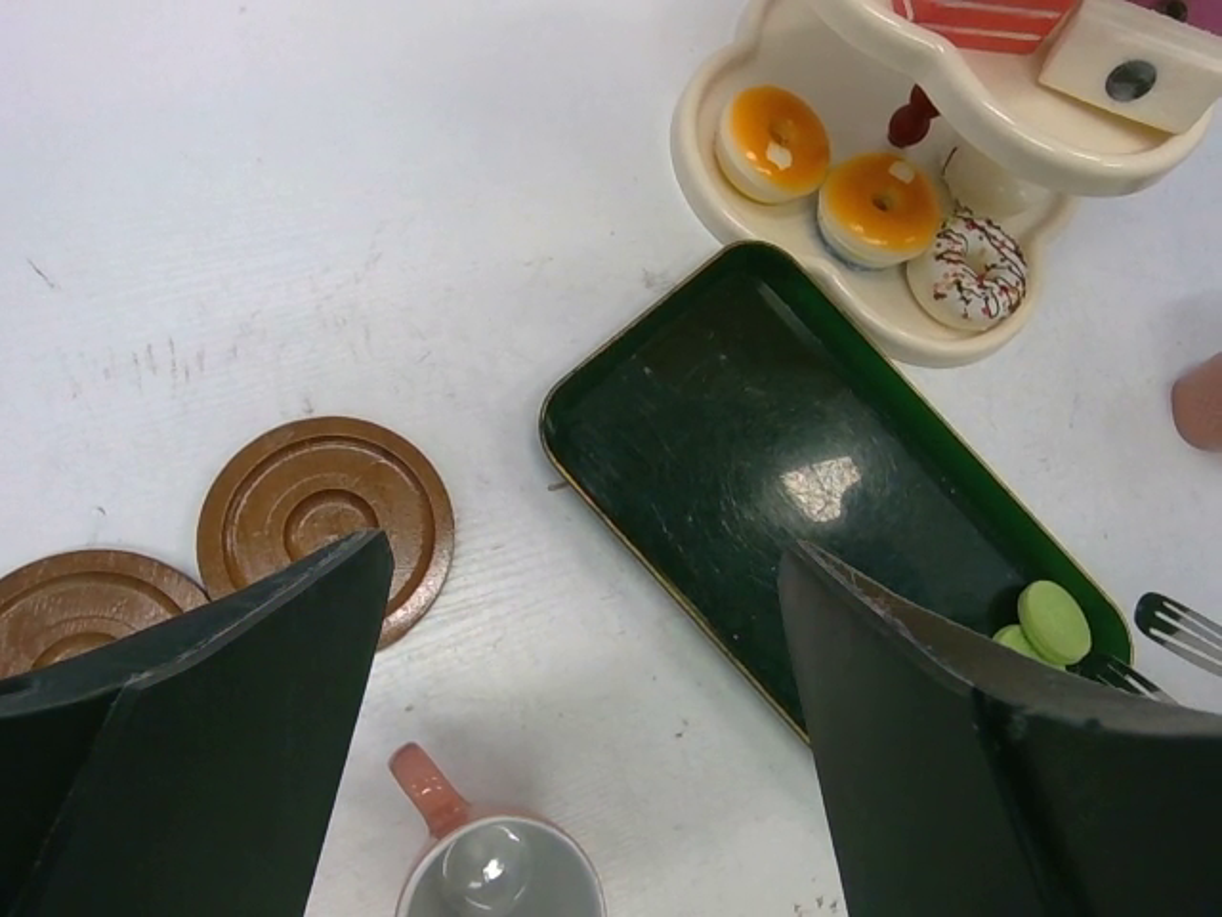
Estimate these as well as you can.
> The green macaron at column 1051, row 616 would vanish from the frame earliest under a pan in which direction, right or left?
left
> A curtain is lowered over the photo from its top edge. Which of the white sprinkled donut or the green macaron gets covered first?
the white sprinkled donut
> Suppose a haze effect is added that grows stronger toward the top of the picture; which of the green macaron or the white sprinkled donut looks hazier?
the white sprinkled donut
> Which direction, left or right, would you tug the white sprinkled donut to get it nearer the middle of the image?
left
